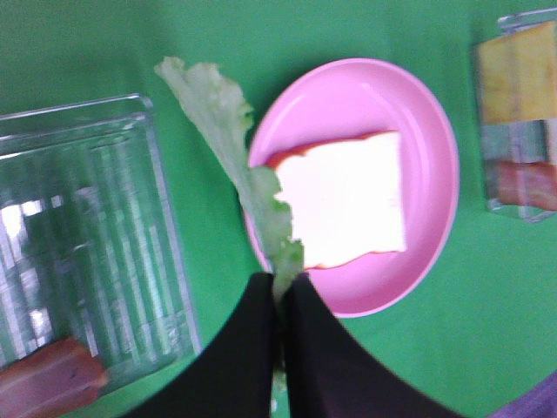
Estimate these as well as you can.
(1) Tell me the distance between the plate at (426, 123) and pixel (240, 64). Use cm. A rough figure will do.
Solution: Roughly 18 cm
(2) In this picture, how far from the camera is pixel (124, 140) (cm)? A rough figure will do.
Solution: Roughly 30 cm
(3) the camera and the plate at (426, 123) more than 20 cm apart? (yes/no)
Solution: Yes
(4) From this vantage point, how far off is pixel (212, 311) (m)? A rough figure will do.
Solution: Roughly 0.34 m
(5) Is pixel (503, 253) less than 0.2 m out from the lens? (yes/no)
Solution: No
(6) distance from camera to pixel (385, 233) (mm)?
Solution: Roughly 373 mm
